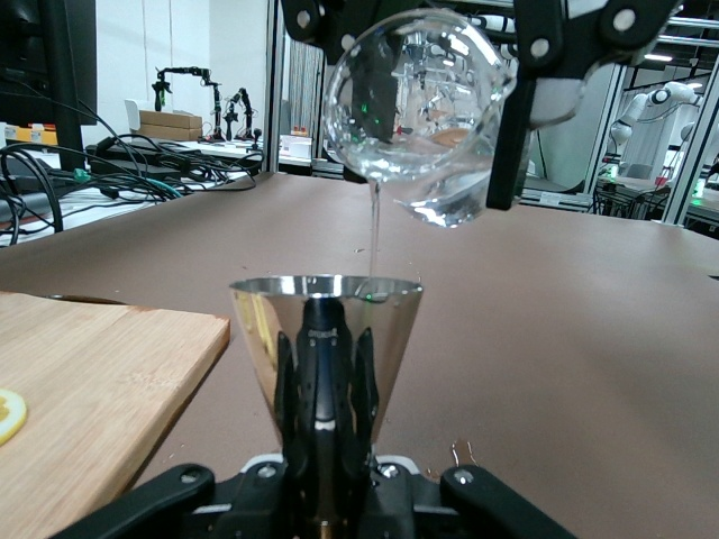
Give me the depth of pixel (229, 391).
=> 271 millimeters
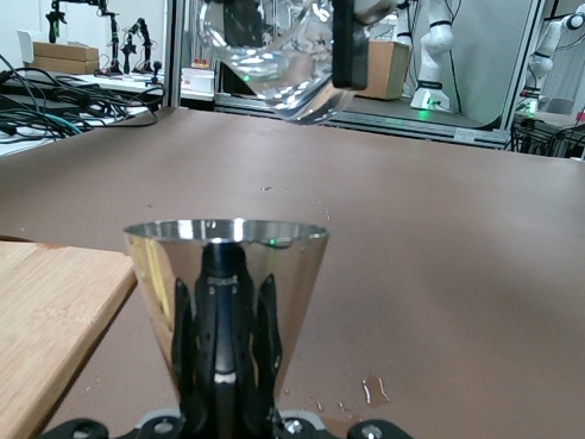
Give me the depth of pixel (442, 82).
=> 2485 millimeters
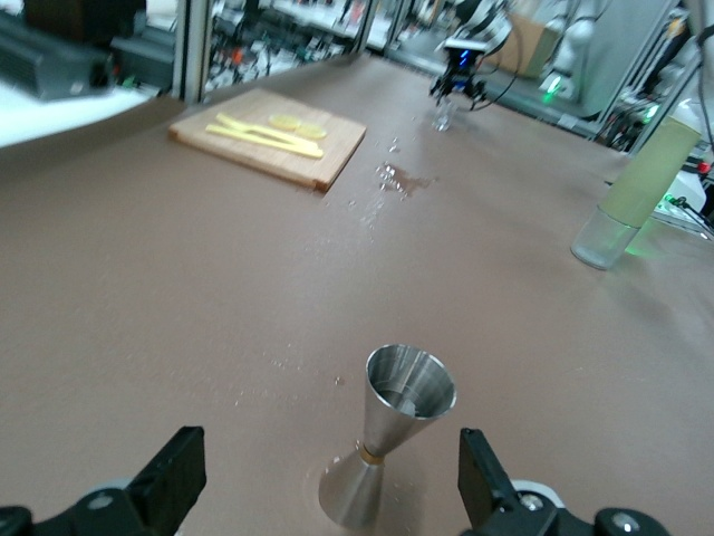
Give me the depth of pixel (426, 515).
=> 284 millimeters
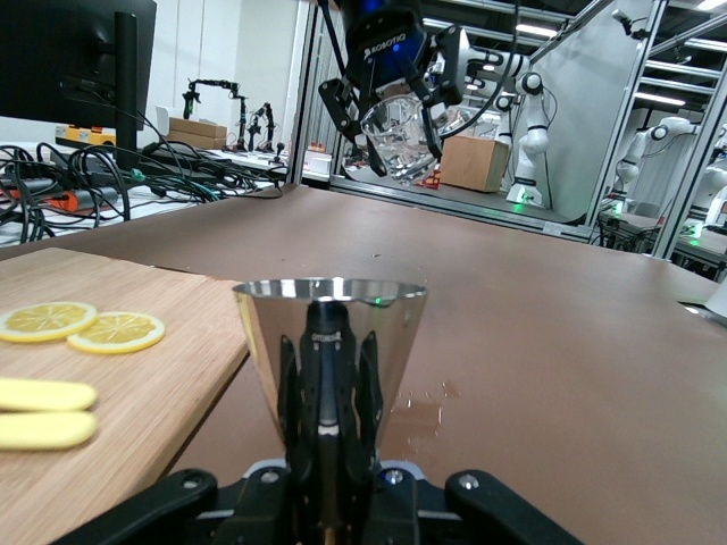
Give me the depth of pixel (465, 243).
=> 978 millimeters
